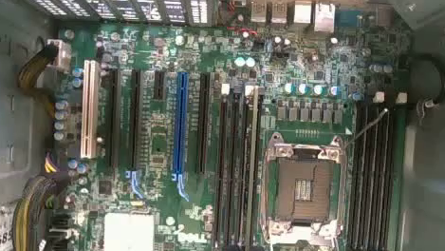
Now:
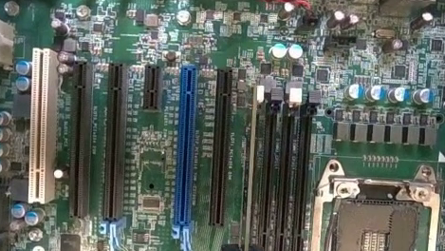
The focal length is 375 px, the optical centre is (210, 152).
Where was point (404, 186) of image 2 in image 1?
[322, 149]
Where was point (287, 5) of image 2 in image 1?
[244, 33]
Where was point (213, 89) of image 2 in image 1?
[198, 86]
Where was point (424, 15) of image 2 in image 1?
[332, 39]
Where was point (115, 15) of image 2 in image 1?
[135, 39]
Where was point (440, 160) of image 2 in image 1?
[347, 132]
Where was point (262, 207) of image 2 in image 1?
[229, 163]
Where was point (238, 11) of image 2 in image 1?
[214, 36]
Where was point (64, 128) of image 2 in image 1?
[102, 111]
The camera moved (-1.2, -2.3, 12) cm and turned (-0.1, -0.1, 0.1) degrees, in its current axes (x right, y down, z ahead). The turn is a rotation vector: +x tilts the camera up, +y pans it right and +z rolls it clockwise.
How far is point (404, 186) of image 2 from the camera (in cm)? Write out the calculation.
Same point in image 1: (322, 149)
Lens distortion: small
Without the rotation = (322, 149) rotated by (0.1, 0.1, -0.1) degrees = (323, 148)
Disparity in x = 323 − 404 = -81 px
Pixels from centre = 323 − 210 = 113 px
Depth = (focal length × move right − pixels from centre × move ahead) ÷ disparity = (375 × (-1.2) − 113 × 12) ÷ (-81) = (-450 − 1356) ÷ (-81) = -1806 ÷ (-81) = 22.3 cm
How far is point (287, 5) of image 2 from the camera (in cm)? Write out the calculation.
Same point in image 1: (244, 33)
Lens distortion: small
Without the rotation = (244, 33) rotated by (0.1, 0.1, -0.1) degrees = (244, 32)
Disparity in x = 244 − 287 = -43 px
Pixels from centre = 244 − 210 = 34 px
Depth = (focal length × move right − pixels from centre × move ahead) ÷ disparity = (375 × (-1.2) − 34 × 12) ÷ (-43) = (-450 − 408) ÷ (-43) = -858 ÷ (-43) = 20.0 cm
